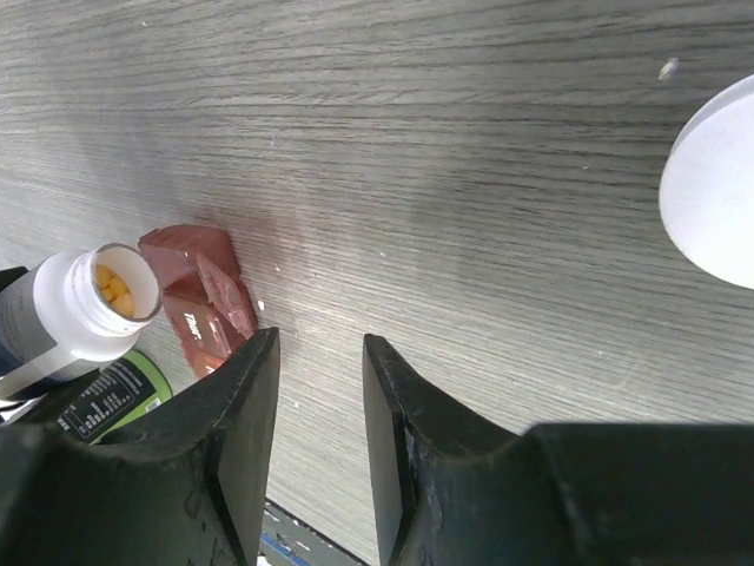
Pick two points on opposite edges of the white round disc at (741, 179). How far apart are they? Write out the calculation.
True size ≈ 3.7 cm
Edge pixels: (741, 80), (741, 285)
Size in the image = 285 − 80 = 205 px
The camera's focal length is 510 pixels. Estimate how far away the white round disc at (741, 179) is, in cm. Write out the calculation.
Distance = focal length × true size / size in the image = 510 × 3.7 / 205 = 9.2 cm
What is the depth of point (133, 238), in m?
0.280
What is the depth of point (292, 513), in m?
0.352
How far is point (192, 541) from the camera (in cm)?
6.2
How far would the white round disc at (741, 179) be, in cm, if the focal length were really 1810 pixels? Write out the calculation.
Distance = focal length × true size / size in the image = 1810 × 3.7 / 205 = 32.7 cm
